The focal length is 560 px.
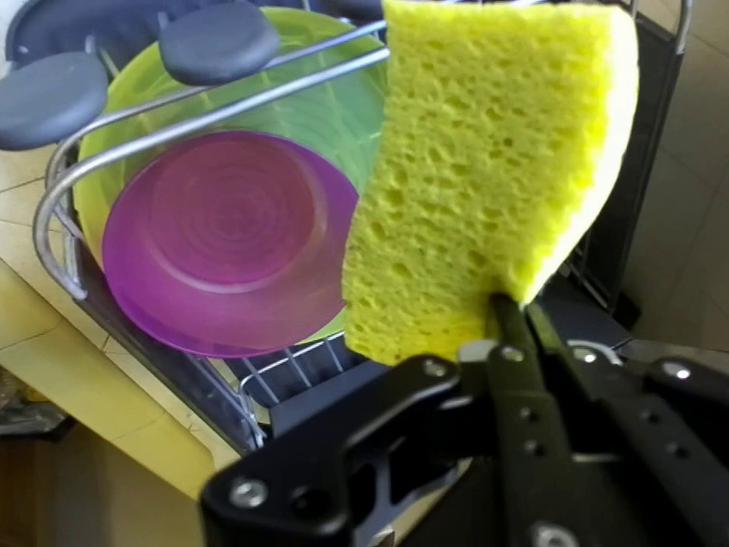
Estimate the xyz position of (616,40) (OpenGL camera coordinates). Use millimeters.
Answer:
(57, 53, -122)

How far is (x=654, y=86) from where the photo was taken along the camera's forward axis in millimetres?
306

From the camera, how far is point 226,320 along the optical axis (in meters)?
0.310

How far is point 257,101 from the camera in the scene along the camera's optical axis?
0.701 feet

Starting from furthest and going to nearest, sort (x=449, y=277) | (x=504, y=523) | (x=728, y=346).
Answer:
(x=728, y=346) → (x=449, y=277) → (x=504, y=523)

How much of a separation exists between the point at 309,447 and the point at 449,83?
0.095 meters

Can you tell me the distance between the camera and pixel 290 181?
0.302 metres

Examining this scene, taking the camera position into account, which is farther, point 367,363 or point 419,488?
point 367,363

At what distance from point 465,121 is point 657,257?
0.492 meters

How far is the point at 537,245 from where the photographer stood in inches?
5.80

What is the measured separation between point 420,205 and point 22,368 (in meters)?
0.385

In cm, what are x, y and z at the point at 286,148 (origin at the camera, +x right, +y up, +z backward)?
(-3.9, 6.3, -28.6)

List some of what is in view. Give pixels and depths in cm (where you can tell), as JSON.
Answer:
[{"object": "drying rack", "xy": [219, 44], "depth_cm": 19.0}, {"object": "purple bowl", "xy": [226, 228], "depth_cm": 30.6}, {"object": "green plate", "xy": [302, 98]}, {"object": "knife", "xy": [712, 360]}, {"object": "yellow sponge", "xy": [484, 160], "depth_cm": 14.5}]

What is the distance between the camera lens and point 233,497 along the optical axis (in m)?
0.086

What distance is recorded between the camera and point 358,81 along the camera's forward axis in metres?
0.293

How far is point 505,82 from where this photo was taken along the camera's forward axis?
0.135m

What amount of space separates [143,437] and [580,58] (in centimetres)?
54.1

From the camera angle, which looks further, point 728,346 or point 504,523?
point 728,346
